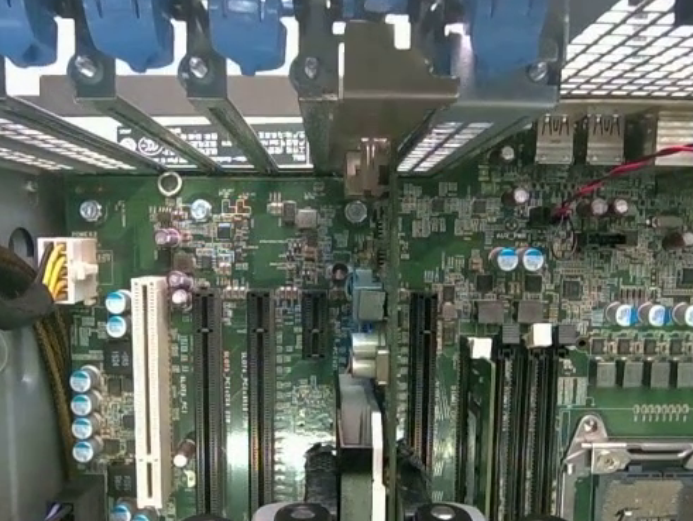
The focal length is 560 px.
Question: Report the depth difference of point x=141, y=202 with respect to point x=74, y=14. Report lengths in centimeters. Digits only.
Answer: 11.1

Question: Distance to the empty CPU socket seen at x=658, y=494 exceeds distance to point x=13, y=122 by how much? Report lengths in centimeters. Digits only.
Answer: 9.8

Question: Estimate the camera's range to the green motherboard seen at x=249, y=247. Report lengths in centimeters. Digits only.
Answer: 21.0

Question: Tell me the distance from the viewpoint to point x=107, y=263. Report lengths in centimeters. Digits only.
Answer: 20.8

Question: Tell me how far into the scene point x=585, y=172 sits, measured from the camera. Report lengths in centimeters. Digits only.
Answer: 21.1

Question: Camera-to-point x=486, y=288 range? Report lengths in centimeters. Digits only.
Answer: 21.3

Question: Say the depth of point x=322, y=188. Report lengths in centimeters. Digits only.
Answer: 21.0

